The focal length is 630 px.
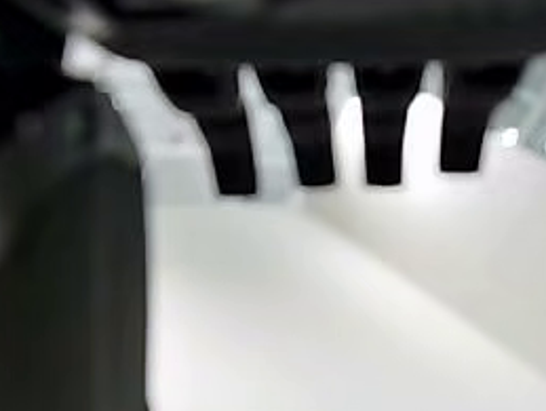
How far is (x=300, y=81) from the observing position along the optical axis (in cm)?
10.3

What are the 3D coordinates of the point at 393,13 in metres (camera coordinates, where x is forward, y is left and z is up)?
(0.068, -0.013, 0.021)

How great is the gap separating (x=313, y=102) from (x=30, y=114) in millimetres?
51

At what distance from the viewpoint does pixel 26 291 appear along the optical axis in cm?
7.3

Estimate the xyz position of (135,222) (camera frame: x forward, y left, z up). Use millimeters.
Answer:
(88, 18, -2)

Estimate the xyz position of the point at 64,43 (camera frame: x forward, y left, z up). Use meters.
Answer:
(0.074, 0.023, 0.018)

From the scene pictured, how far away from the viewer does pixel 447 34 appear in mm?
73

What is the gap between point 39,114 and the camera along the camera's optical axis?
0.070 meters

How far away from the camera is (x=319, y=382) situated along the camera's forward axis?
138.7 cm

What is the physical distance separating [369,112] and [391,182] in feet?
0.064

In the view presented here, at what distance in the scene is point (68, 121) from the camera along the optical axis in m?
0.073

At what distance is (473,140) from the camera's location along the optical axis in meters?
0.125

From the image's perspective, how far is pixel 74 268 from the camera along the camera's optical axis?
0.258 feet

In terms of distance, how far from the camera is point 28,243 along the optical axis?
0.071 meters
